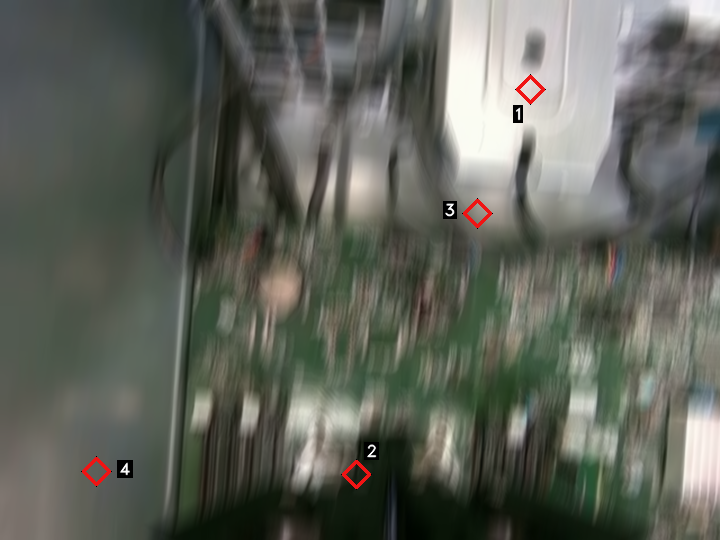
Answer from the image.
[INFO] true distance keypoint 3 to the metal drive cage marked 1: 9.9 cm
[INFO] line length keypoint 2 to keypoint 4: 8.5 cm
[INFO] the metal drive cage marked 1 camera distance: 12.5 cm
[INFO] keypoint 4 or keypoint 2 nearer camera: Keypoint 2
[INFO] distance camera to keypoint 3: 22.1 cm
